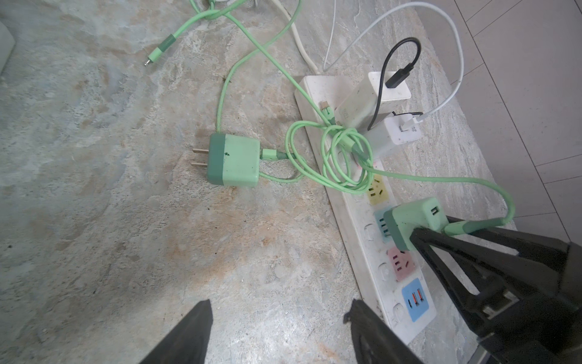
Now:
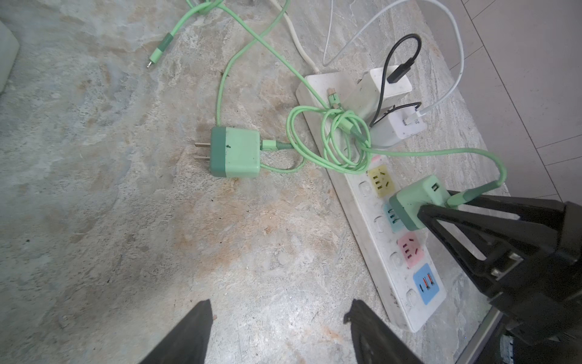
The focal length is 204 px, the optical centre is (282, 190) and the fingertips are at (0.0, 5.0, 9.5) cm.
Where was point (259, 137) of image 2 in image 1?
[259, 145]
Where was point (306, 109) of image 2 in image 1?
[306, 124]
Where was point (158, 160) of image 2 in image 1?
[154, 166]
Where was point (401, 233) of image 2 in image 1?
[392, 244]
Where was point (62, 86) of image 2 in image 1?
[58, 85]
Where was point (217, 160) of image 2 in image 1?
[215, 168]
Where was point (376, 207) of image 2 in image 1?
[367, 214]
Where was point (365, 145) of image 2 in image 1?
[366, 164]
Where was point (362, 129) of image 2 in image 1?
[364, 147]
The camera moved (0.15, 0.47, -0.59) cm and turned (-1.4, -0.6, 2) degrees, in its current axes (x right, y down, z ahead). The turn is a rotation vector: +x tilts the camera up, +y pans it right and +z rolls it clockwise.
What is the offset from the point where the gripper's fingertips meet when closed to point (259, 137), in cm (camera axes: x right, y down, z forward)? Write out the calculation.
Same point in image 1: (259, 145)
Lens distortion: small
Corrected for the turn = (259, 145) rotated by (1.4, 0.6, -2) degrees = (259, 141)
Parallax in y = 141 - 137 = 4 px, too small to triangulate
Estimated depth ≈ 19.3 cm
Right of the camera ≈ -2.2 cm
Down from the camera ≈ -4.7 cm
From the fingertips = (right, down, depth) - fingertips = (-2.2, -4.7, 19.3) - (0.0, 5.0, 9.5) = (-2.2, -9.7, 9.8) cm
Between the fingers? no
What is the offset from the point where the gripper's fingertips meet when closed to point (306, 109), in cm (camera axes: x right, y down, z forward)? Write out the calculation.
Same point in image 1: (306, 124)
Lens distortion: small
Corrected for the turn = (306, 124) rotated by (1.4, 0.6, -2) degrees = (306, 118)
Parallax in y = 118 - 109 = 9 px, too small to triangulate
Estimated depth ≈ 23.4 cm
Right of the camera ≈ 2.7 cm
Down from the camera ≈ -8.7 cm
From the fingertips = (right, down, depth) - fingertips = (2.7, -8.7, 23.4) - (0.0, 5.0, 9.5) = (2.7, -13.7, 13.9) cm
Between the fingers? no
